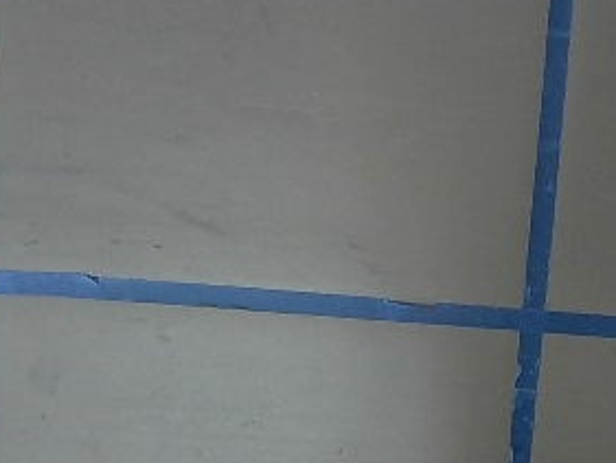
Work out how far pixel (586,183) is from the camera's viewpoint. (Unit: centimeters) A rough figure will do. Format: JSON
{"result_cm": 42}
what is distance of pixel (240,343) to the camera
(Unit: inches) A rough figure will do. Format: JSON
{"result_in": 18}
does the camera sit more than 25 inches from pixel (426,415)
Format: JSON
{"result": false}
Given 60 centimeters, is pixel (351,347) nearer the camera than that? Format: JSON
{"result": true}
